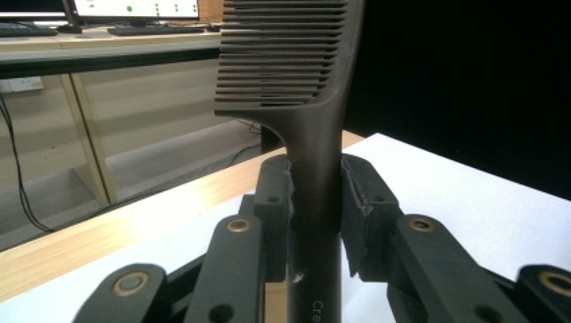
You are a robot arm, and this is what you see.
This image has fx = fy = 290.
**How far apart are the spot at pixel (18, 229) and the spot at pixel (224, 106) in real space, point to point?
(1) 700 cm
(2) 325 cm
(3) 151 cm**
(3) 151 cm

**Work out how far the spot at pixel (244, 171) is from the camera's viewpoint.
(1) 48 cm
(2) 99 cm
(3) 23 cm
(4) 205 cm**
(1) 48 cm

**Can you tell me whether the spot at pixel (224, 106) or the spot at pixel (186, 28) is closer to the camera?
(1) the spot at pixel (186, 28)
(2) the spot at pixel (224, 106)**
(2) the spot at pixel (224, 106)

